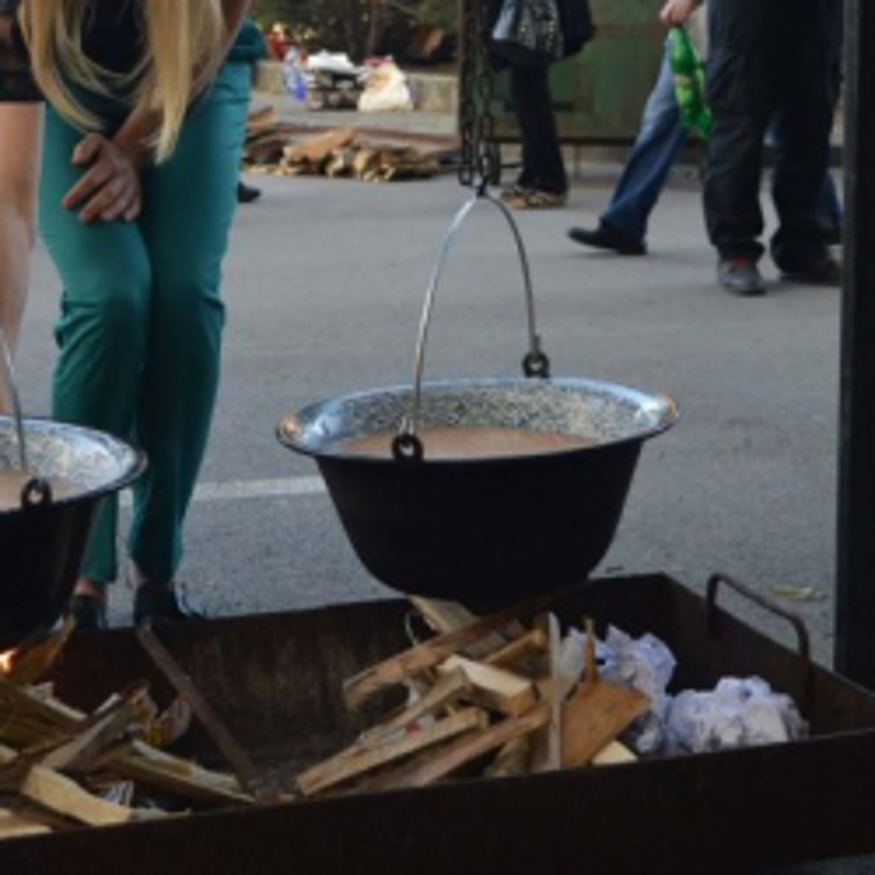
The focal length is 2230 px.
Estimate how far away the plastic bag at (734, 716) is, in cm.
310.2
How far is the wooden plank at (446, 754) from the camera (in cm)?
299.6
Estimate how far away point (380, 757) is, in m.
3.059
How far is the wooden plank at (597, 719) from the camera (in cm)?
300.2
